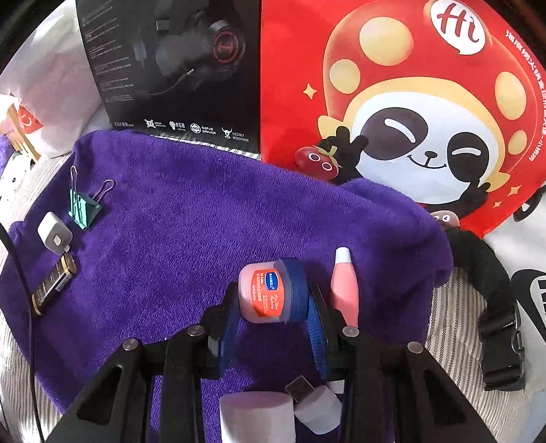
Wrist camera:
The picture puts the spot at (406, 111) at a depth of 9.4 centimeters.
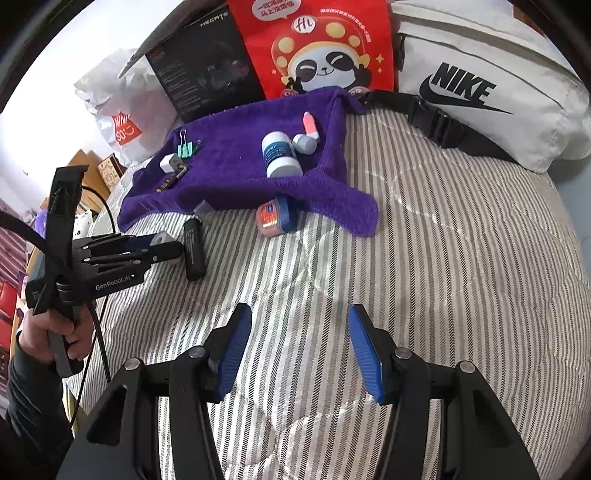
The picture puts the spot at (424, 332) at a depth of 13.9 centimeters.
